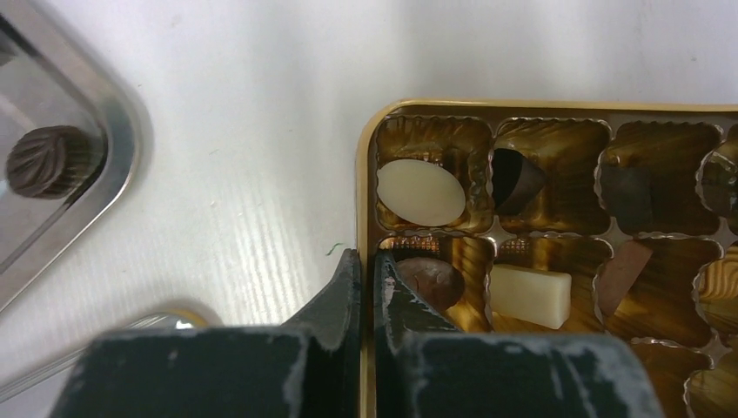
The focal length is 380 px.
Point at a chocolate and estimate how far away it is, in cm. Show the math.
Location: (432, 276)
Edge pixels: (410, 258), (458, 300)
Size in the image = sqrt((458 - 410)^2 + (300 - 258)^2) = 64 px
True size ≈ 2.7 cm
Depth = focal length * true size / size in the image = 380 * 2.7 / 64 = 16.0 cm
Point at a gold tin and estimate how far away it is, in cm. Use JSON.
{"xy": [575, 137], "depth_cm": 14.7}
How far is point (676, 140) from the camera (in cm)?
14.7
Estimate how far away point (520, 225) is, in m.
0.160
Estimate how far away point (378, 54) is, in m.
0.178
